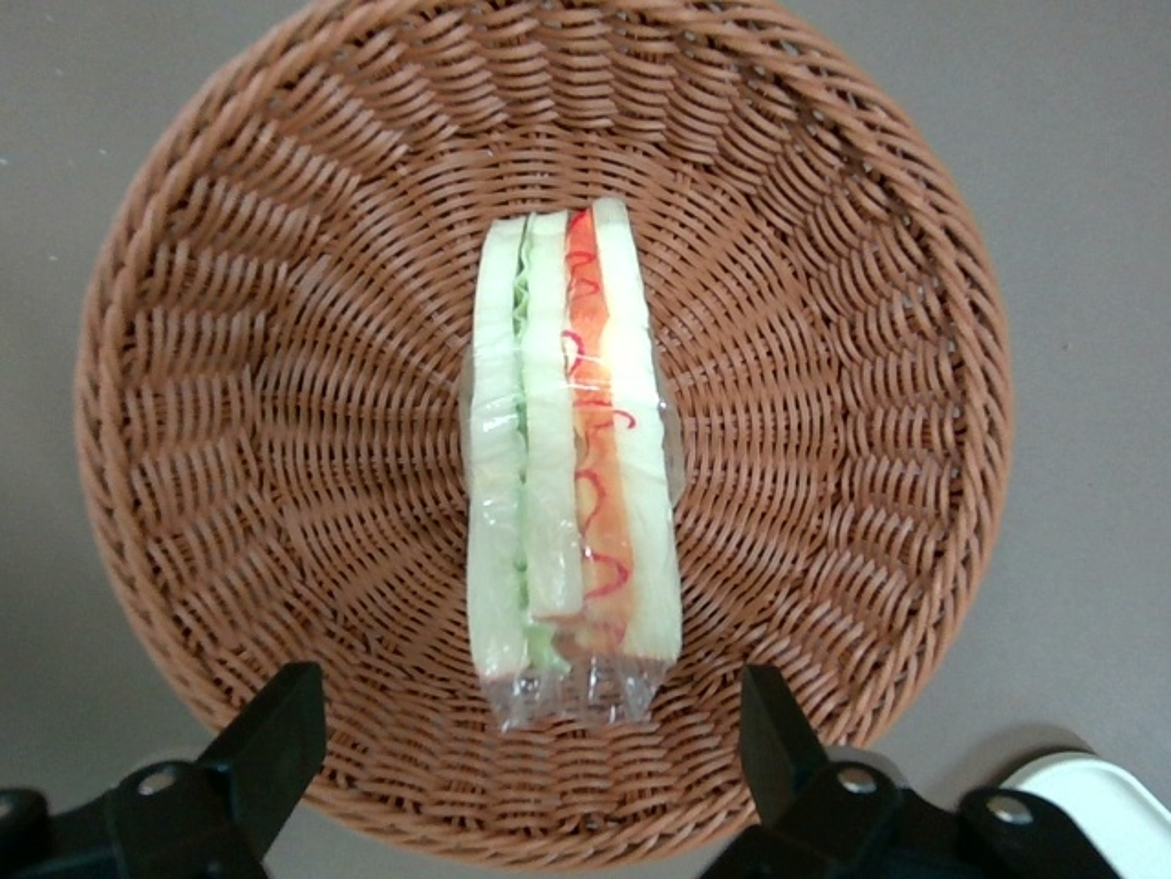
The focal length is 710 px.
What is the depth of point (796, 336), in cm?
25.4
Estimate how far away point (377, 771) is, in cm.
25.1
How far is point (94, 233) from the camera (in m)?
0.260
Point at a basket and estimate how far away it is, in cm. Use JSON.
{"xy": [220, 365], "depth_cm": 24.9}
